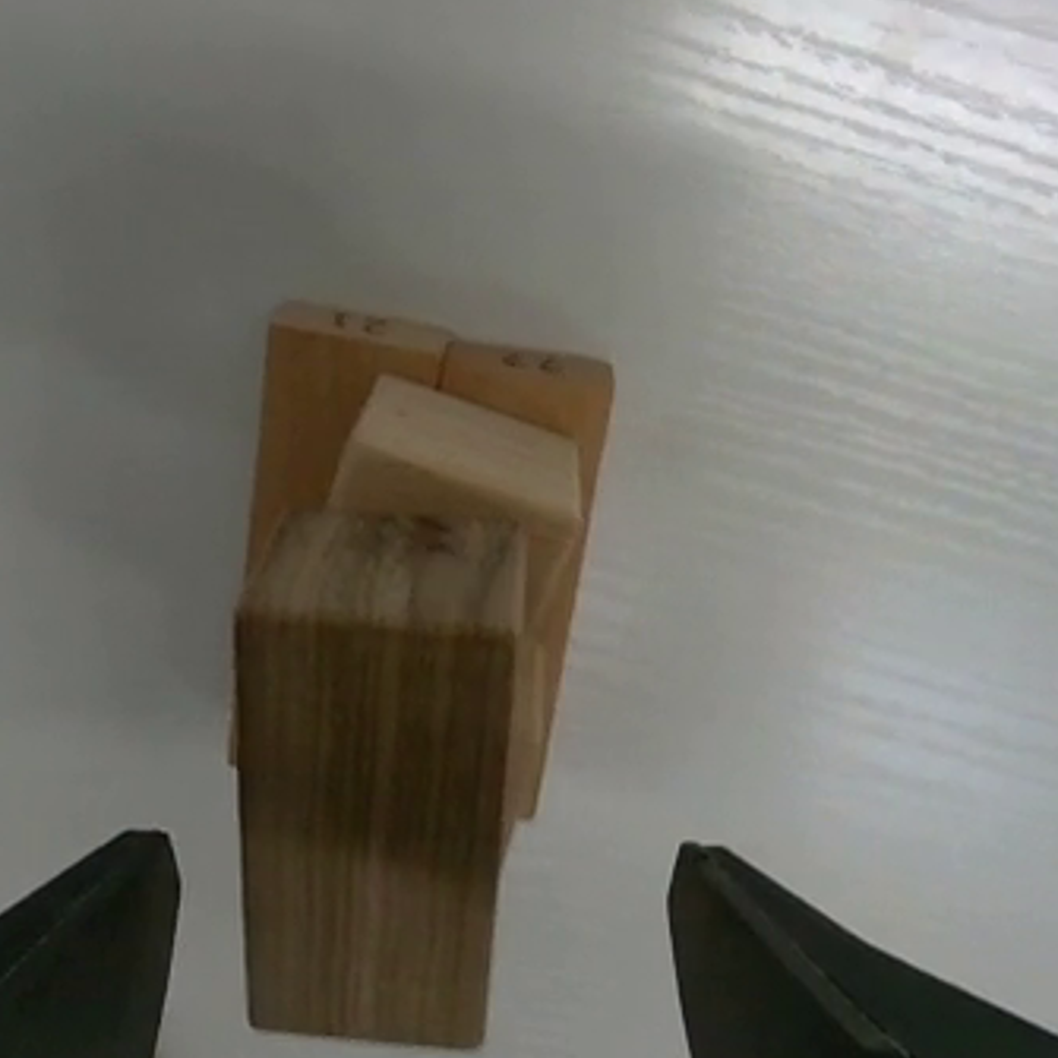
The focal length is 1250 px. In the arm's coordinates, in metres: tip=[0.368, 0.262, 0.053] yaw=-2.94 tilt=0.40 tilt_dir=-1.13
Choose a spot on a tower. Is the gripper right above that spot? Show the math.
Tower: at (383, 718)
Going straight down, the gripper lands at: (413, 865)
Offset right in the image: about -0.002 m
Offset up in the image: about 0.026 m
Image right, in the arm's axes = (cos(yaw), sin(yaw)) = (cos(-2.94), sin(-2.94)) = (-0.980, -0.200)
Image up, in the arm's axes = (-sin(yaw), cos(yaw)) = (0.200, -0.980)
Move = offset right * image right + offset up * image up = -0.002 * (-0.980, -0.200) + 0.026 * (0.200, -0.980) = (0.007, -0.025) m
Goal = tip + move = (0.368, 0.262) + (0.007, -0.025) = (0.375, 0.237) m
Length of the move = sqrt(0.007^2 + (-0.025)^2) = 0.026 m
Lined up (within 0.02 m)? 0.026 >= 0.02, so no
